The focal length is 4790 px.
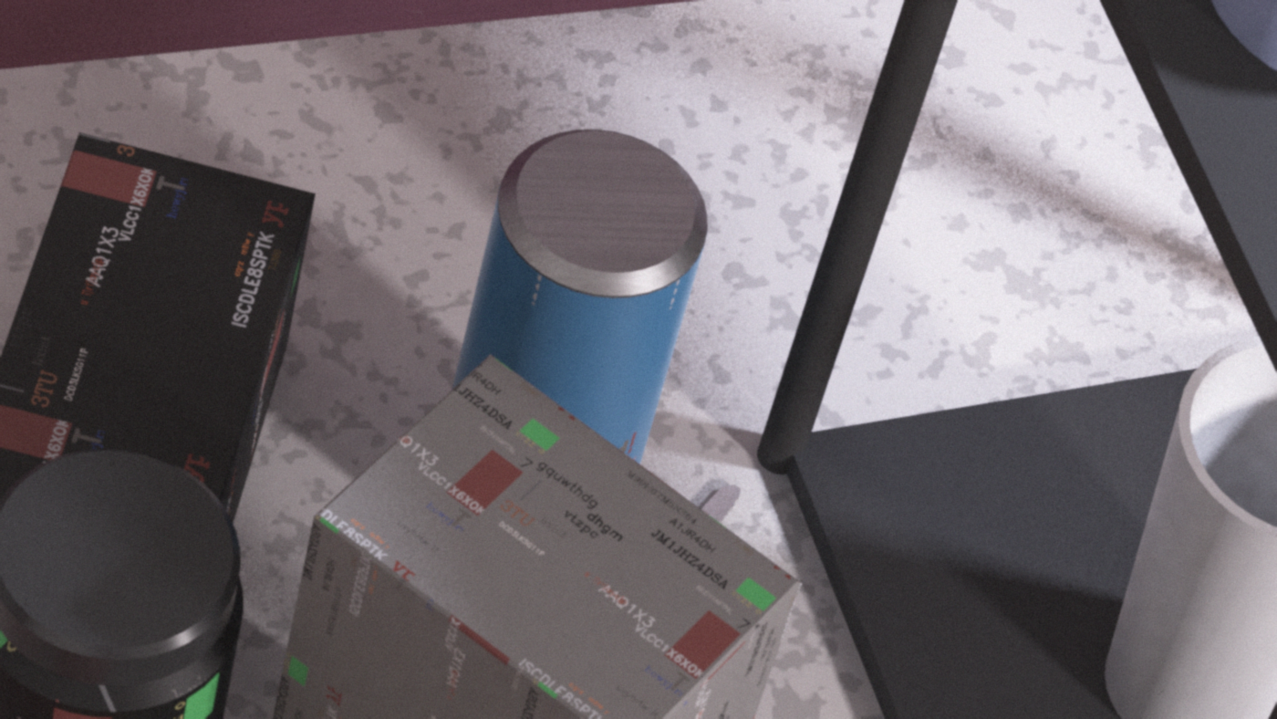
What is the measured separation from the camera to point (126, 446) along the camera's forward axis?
1200mm

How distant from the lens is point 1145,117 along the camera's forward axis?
141.9 cm

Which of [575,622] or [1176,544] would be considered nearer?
[575,622]

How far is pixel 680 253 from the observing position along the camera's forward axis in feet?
3.884

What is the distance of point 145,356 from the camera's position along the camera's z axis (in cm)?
121.8

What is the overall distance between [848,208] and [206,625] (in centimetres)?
22.2

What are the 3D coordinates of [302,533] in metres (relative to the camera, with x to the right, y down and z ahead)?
(-0.090, 0.046, 1.277)

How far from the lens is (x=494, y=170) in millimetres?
1364

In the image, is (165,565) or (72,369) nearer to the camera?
(165,565)

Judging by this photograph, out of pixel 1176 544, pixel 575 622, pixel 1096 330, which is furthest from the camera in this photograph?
pixel 1096 330

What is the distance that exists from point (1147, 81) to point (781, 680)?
10.69 inches

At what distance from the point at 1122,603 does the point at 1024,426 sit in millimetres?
62

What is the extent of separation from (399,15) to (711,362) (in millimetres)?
263

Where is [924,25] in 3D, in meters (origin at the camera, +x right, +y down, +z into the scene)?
(0.070, -0.082, 1.167)

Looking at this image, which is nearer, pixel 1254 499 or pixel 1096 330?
pixel 1254 499

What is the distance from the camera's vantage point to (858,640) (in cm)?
128.3

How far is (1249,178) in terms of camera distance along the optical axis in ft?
3.411

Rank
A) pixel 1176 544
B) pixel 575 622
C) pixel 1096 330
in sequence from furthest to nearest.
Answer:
pixel 1096 330, pixel 1176 544, pixel 575 622

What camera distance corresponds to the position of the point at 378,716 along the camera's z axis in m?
1.115

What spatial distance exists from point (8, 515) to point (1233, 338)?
0.415 m

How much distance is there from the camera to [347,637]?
110.3 centimetres

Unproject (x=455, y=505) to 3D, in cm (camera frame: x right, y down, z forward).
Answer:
(-4.2, 3.3, 108.8)

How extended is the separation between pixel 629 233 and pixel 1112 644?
0.190 meters
